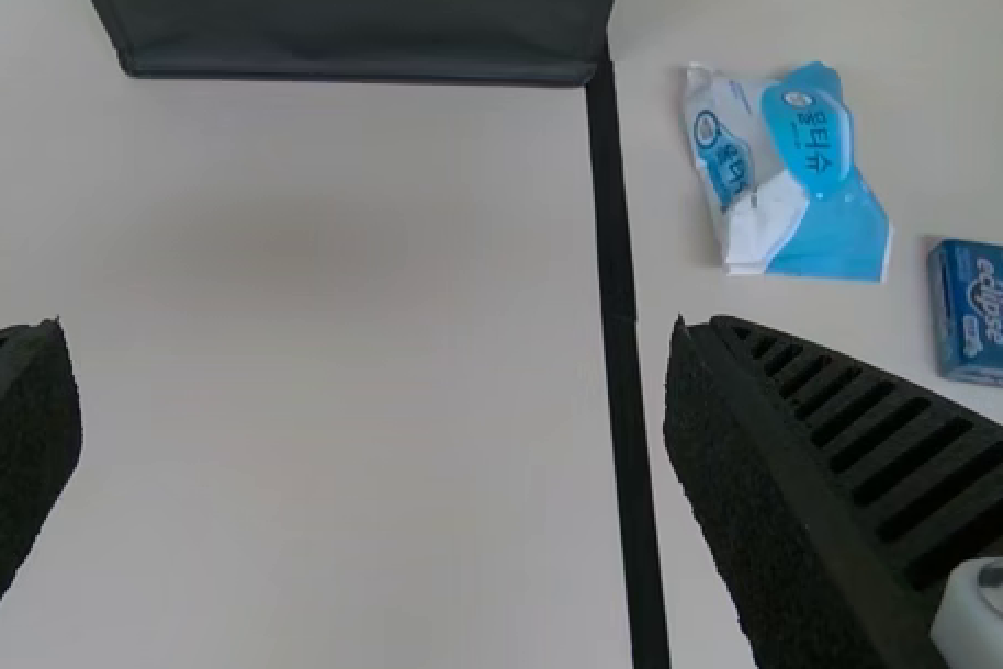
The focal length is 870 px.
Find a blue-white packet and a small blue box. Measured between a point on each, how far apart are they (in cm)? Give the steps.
Blue-white packet: pixel (795, 211), depth ≈ 44.4 cm
Small blue box: pixel (975, 299), depth ≈ 45.8 cm
Difference in the image plane ≈ 11.3 cm
Depth difference = 45.8 − 44.4 = 1.4 cm
Total distance = √(difference in the image plane² + depth difference²) = √(11.3² + 1.4²) = 11.4 cm
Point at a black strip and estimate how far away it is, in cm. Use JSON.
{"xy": [604, 152], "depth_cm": 51.5}
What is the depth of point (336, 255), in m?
0.481
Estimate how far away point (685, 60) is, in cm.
54.7
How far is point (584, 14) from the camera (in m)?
0.488
